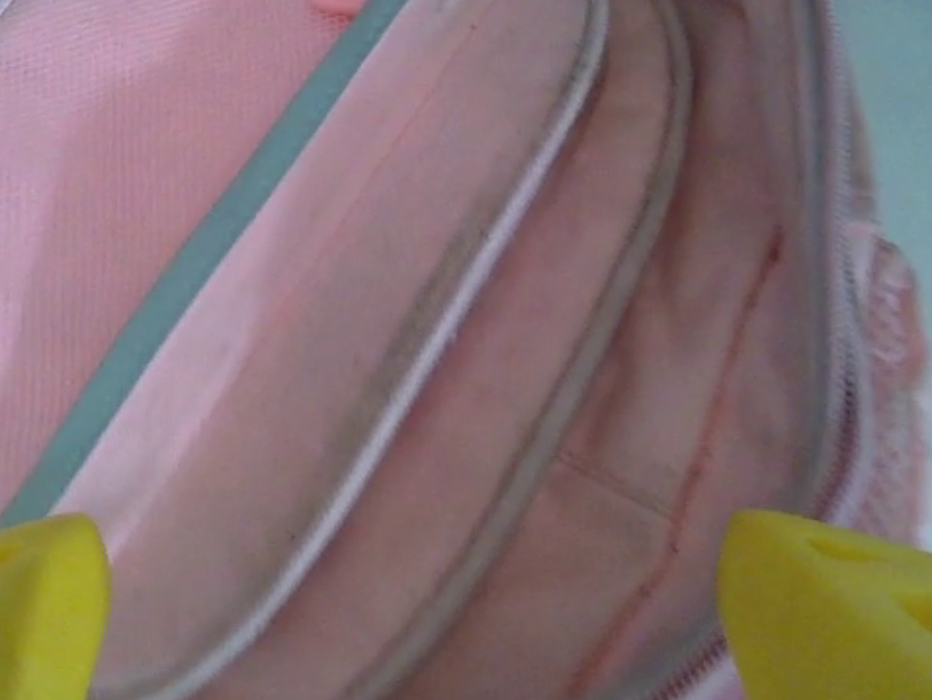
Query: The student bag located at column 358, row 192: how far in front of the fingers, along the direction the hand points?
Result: 0.090 m
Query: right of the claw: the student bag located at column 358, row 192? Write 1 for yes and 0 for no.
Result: 0
